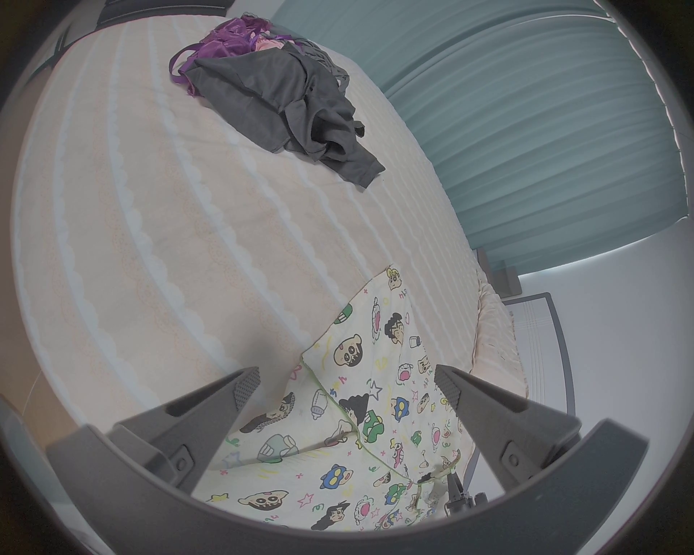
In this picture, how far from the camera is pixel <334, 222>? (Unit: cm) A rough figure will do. Approximately 28 centimetres.
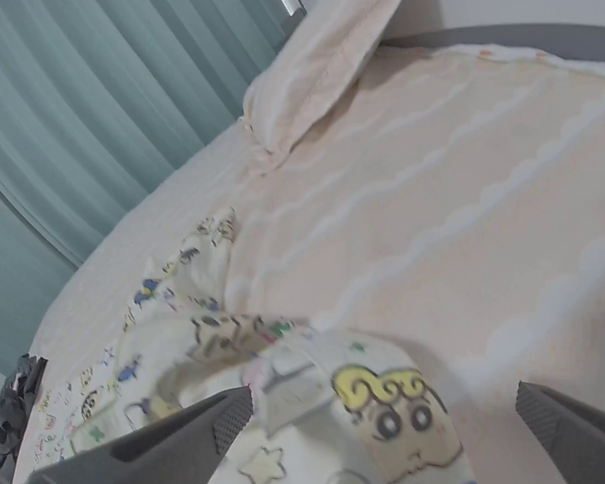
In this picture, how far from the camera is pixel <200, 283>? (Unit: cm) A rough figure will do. Approximately 23 centimetres.
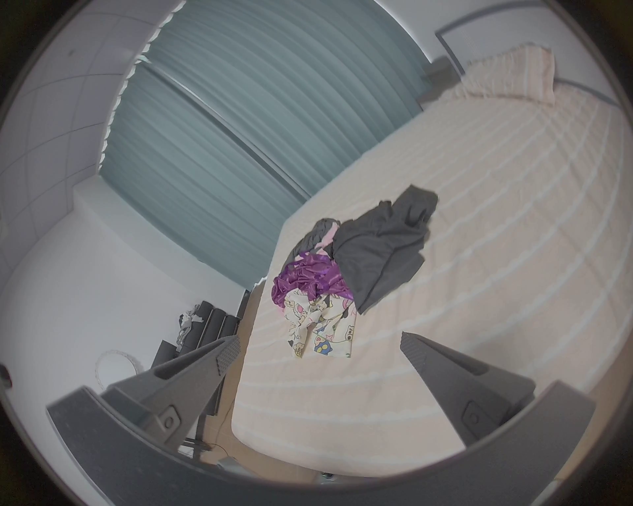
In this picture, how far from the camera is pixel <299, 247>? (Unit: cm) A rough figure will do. Approximately 73 centimetres.
